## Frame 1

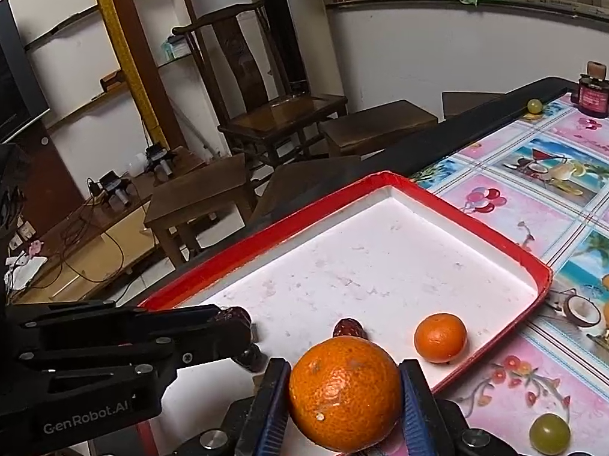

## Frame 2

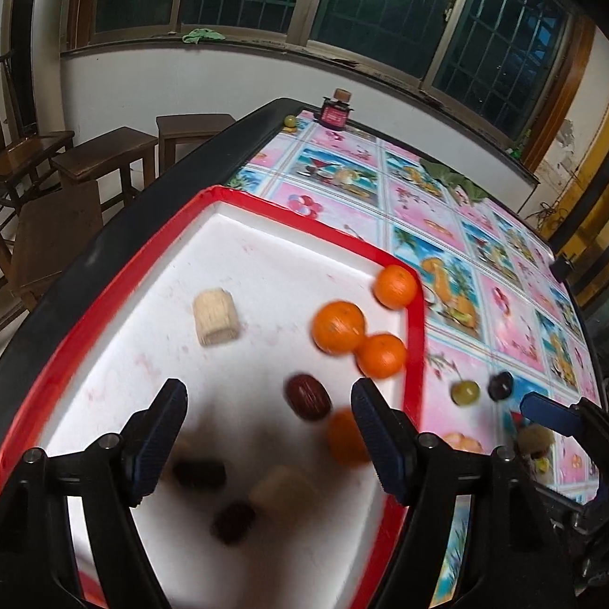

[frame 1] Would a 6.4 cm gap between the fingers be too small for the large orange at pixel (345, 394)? No
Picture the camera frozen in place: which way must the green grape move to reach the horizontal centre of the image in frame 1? Left
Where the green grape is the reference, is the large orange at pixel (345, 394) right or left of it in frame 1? Left
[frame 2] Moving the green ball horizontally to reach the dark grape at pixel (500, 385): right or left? Right
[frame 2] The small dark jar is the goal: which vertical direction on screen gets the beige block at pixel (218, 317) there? Up
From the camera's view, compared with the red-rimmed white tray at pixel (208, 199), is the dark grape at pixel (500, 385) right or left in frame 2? Right
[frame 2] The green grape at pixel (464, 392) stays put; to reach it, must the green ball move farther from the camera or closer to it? Closer
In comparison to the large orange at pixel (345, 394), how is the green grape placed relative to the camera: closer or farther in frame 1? Farther
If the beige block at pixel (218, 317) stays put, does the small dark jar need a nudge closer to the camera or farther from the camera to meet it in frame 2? Closer
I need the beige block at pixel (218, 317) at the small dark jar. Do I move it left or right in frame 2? Right
